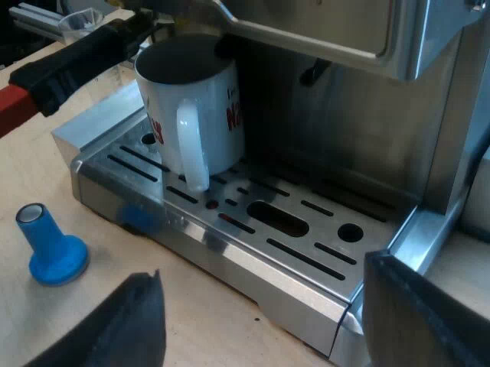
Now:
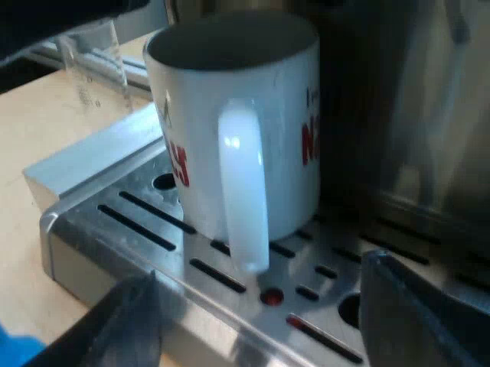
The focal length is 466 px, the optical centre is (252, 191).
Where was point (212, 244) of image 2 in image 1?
[179, 177]
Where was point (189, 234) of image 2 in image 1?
[165, 172]
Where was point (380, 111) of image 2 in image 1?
[274, 97]
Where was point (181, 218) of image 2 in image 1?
[160, 162]
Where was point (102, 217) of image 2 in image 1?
[111, 162]
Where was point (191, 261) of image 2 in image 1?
[167, 187]
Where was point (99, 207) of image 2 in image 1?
[108, 156]
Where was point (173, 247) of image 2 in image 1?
[156, 179]
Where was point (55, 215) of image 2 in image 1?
[80, 162]
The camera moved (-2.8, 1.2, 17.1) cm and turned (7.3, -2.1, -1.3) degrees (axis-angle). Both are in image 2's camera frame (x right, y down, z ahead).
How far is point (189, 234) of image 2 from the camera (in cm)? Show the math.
Match in image 1: (165, 172)
Lens distortion: small
With the camera's turn undone = (165, 172) rotated by (-7.3, 2.1, 1.3) degrees = (182, 230)
Shift in x = 182 − 189 = -7 px, too small to triangulate
Estimated depth ≈ 25.3 cm
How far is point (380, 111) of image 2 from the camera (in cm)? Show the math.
Match in image 1: (274, 97)
Lens distortion: small
With the camera's turn undone = (274, 97) rotated by (-7.3, 2.1, 1.3) degrees = (292, 158)
Shift in x = 292 − 380 = -88 px
Pixels from centre = 292 − 252 = 40 px
Depth = (focal length × move right − pixels from centre × move ahead) / shift = (466 × (-2.8) − 40 × 17.1) / (-88) = (-1304.8 − 684) / (-88) = -1988.8 / (-88) = 22.6 cm
